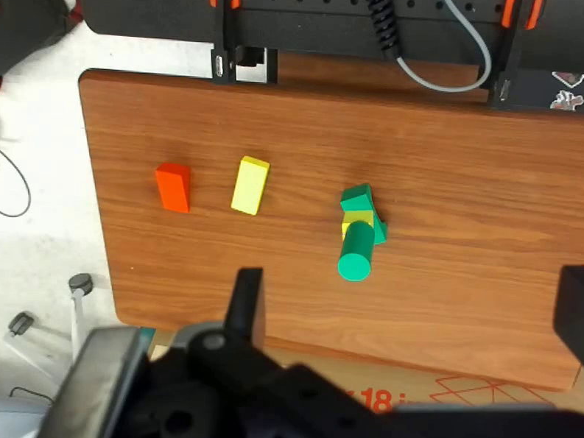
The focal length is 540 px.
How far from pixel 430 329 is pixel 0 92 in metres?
1.49

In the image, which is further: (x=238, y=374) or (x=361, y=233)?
(x=361, y=233)

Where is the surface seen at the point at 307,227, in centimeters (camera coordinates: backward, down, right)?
(-61.6, 1.0, 1.8)

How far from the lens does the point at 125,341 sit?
112 millimetres

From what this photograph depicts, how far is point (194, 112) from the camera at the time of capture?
1.905ft

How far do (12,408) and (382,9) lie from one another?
4.476 feet

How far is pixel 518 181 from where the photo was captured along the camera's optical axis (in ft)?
1.74

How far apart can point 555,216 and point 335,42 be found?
283 millimetres

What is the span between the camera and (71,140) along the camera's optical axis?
1651 millimetres

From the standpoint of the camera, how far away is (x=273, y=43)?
0.53m

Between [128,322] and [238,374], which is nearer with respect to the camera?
[238,374]

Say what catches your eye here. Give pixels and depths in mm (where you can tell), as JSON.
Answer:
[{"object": "grey cable", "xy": [466, 25]}, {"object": "green block", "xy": [356, 251], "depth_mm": 472}]

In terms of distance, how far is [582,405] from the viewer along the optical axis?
0.65 meters

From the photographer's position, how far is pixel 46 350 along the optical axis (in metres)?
2.15

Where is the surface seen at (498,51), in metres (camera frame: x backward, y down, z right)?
(-0.465, -0.146, 0.181)

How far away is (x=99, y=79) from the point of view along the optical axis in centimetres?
59.0

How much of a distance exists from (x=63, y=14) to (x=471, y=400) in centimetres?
128.1
